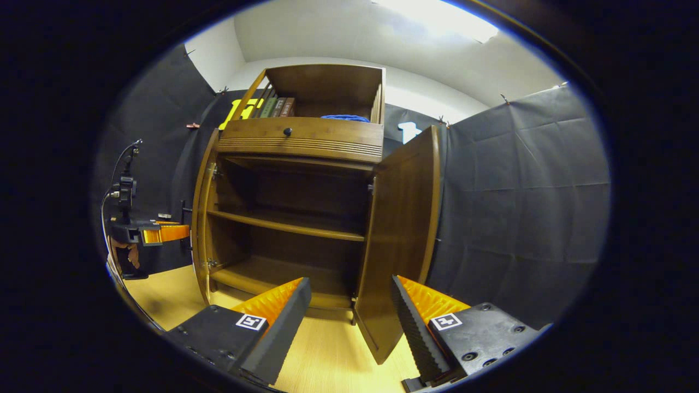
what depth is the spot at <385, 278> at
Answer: 28.9 cm
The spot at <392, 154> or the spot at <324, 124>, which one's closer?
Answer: the spot at <392, 154>
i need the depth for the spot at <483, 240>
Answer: 71.2 cm
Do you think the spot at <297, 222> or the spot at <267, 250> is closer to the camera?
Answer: the spot at <297, 222>
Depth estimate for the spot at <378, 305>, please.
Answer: 28.7 cm
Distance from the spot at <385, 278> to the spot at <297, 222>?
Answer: 38.0 cm
